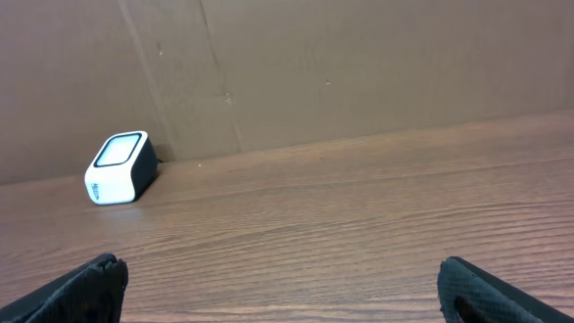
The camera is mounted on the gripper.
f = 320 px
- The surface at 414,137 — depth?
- Roughly 57 cm
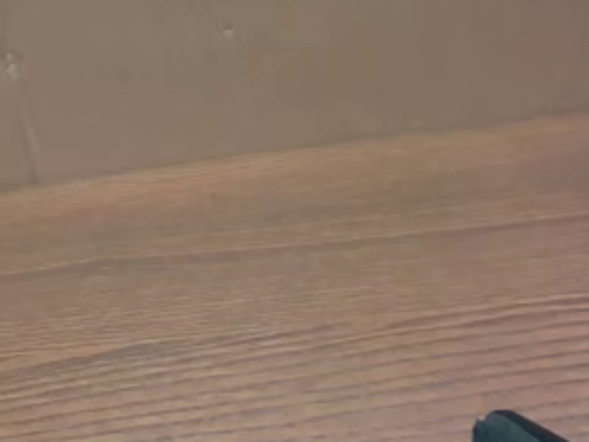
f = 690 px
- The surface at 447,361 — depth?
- Roughly 38 cm
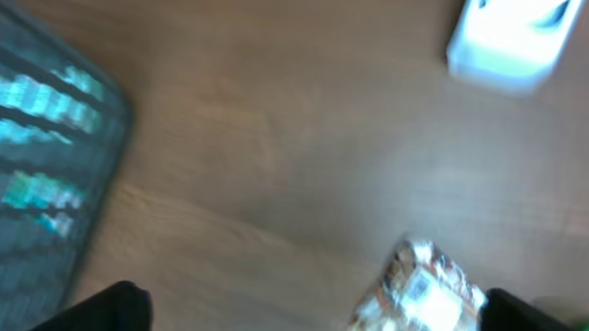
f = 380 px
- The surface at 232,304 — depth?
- Roughly 41 cm
